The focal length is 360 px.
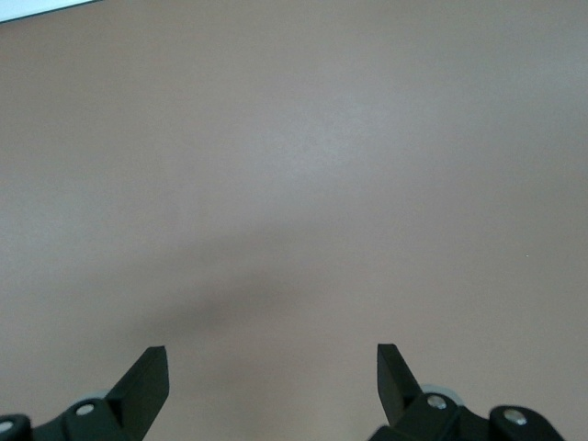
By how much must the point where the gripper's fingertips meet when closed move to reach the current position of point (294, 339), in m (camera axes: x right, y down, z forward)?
(0.008, 0.141, 0.443)

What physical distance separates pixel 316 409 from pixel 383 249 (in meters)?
0.304

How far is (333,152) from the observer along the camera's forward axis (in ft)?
1.897

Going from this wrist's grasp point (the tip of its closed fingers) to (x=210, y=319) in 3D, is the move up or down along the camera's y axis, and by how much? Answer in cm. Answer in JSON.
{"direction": "down", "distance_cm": 10.5}

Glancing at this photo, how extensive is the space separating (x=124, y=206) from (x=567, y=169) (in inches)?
29.02

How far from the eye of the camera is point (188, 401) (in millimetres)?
614

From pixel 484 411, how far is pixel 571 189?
1.354 ft

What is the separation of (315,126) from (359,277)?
261 millimetres

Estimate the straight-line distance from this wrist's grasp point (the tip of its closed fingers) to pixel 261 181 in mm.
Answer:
436

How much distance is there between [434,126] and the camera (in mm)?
578

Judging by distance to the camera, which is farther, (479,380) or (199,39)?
(479,380)

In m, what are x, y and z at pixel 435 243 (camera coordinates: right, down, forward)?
(0.235, 0.037, 0.596)

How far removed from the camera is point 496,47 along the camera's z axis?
569 mm

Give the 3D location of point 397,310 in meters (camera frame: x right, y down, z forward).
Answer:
(0.173, 0.152, 0.606)

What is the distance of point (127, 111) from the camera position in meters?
0.559

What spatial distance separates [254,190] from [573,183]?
0.537 metres

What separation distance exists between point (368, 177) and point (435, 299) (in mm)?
238

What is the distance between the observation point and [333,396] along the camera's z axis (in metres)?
0.618

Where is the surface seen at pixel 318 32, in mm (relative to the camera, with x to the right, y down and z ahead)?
(35, -300, 559)

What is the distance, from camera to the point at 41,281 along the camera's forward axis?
1.919ft

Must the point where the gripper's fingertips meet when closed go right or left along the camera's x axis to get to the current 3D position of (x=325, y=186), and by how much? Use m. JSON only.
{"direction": "right", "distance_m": 0.059}

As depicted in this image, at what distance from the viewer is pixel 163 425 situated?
614 millimetres

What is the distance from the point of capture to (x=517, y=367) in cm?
62.2
